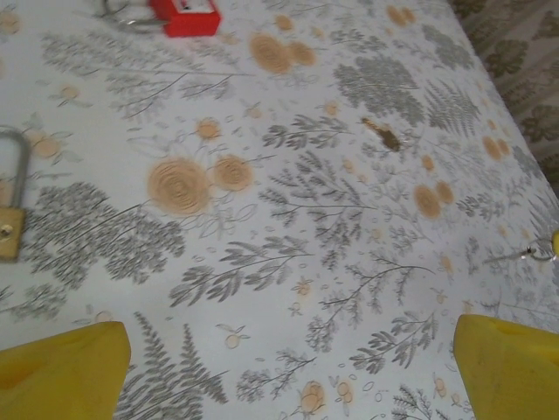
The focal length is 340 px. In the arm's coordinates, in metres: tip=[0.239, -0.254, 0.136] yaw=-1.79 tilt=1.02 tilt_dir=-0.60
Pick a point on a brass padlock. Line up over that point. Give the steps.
Brass padlock: pixel (9, 210)
Spot straight below the gripper: (175, 359)
Offset right in the picture ≈ -0.093 m
Offset up in the picture ≈ 0.063 m
Picture right, in the arm's axes = (cos(yaw), sin(yaw)) = (cos(-1.79), sin(-1.79)) = (-0.217, -0.976)
Picture up, in the arm's axes = (-sin(yaw), cos(yaw)) = (0.976, -0.217)
Move = offset right * picture right + offset up * picture up = -0.093 * (-0.217, -0.976) + 0.063 * (0.976, -0.217) = (0.082, 0.077) m
Goal = tip + move = (0.239, -0.254) + (0.082, 0.077) = (0.321, -0.177) m
Length of the move = sqrt(0.082^2 + 0.077^2) = 0.112 m
Lined up to begin with (within 0.02 m)? 0.112 >= 0.02, so no
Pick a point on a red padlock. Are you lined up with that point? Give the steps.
Red padlock: pixel (186, 15)
Spot straight below the gripper: (175, 359)
Offset right in the picture ≈ -0.030 m, ignoring height (the point only appears right of the landing spot because of the viewpoint)
Offset up in the picture ≈ 0.240 m
Picture right, in the arm's axes = (cos(yaw), sin(yaw)) = (cos(-1.79), sin(-1.79)) = (-0.217, -0.976)
Picture up, in the arm's axes = (-sin(yaw), cos(yaw)) = (0.976, -0.217)
Move = offset right * picture right + offset up * picture up = -0.030 * (-0.217, -0.976) + 0.240 * (0.976, -0.217) = (0.241, -0.023) m
Goal = tip + move = (0.239, -0.254) + (0.241, -0.023) = (0.480, -0.277) m
Length of the move = sqrt(0.241^2 + (-0.023)^2) = 0.242 m
Lined up (within 0.02 m)? 0.242 >= 0.02, so no
